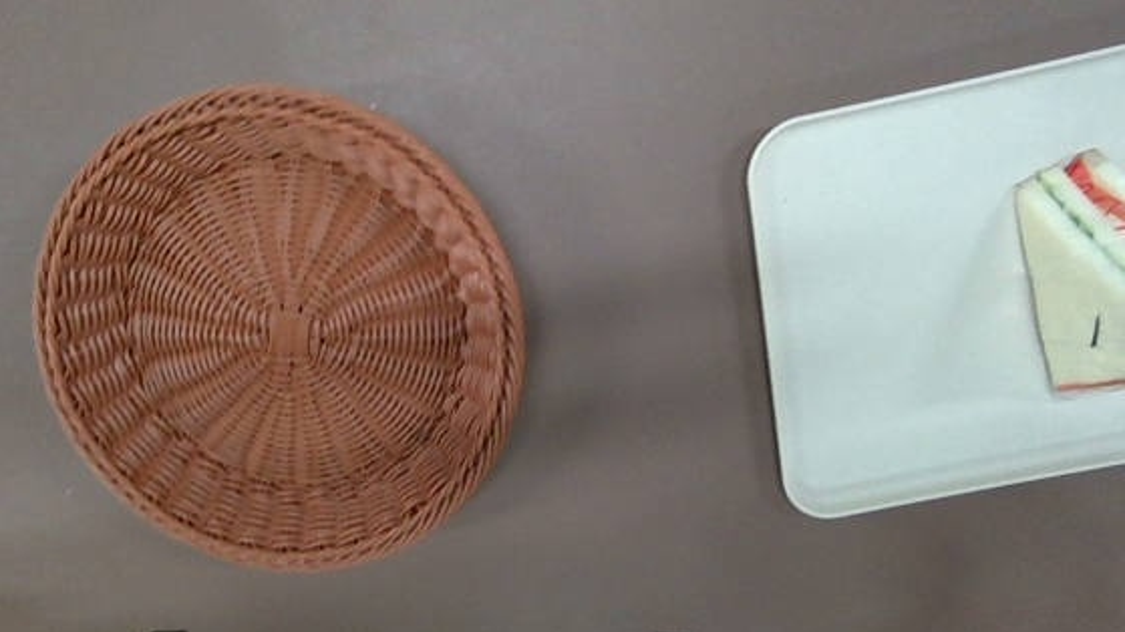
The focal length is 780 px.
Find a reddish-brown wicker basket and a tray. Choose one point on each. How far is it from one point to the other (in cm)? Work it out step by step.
Reddish-brown wicker basket: at (282, 343), depth ≈ 50.3 cm
Tray: at (912, 395), depth ≈ 51.7 cm
Difference across the image ≈ 41.6 cm
Depth difference = 51.7 − 50.3 = 1.4 cm
Straight-line distance = √(difference across the image² + depth difference²) = √(41.6² + 1.4²) = 41.6 cm
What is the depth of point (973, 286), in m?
0.50
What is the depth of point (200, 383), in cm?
51.4
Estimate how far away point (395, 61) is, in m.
0.47
